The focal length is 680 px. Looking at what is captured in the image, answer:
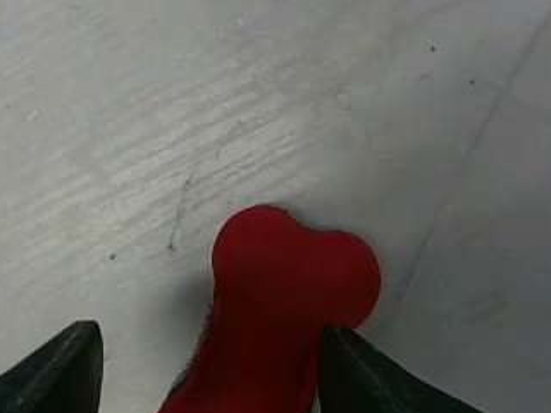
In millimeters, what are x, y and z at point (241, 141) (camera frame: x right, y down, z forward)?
(-9, -16, 172)

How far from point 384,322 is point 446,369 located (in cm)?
1.9

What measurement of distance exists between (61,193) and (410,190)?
91 mm

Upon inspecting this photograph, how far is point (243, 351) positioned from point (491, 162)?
74mm

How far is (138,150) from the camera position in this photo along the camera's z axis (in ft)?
0.575

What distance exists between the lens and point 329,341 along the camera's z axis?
0.447ft

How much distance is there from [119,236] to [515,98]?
0.339 feet

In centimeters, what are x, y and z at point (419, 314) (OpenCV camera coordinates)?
(3.5, 2.7, 17.1)

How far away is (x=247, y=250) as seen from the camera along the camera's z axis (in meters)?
0.159

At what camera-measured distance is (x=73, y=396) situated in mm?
116

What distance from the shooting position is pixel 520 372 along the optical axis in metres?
0.169

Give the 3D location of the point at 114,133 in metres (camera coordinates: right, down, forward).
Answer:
(-0.042, -0.019, 0.176)

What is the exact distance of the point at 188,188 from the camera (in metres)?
0.175

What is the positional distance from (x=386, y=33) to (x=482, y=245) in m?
0.056

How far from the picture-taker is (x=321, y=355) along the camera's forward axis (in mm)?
145

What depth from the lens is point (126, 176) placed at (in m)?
0.176

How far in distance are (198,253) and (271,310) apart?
0.028 meters

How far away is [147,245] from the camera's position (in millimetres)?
177
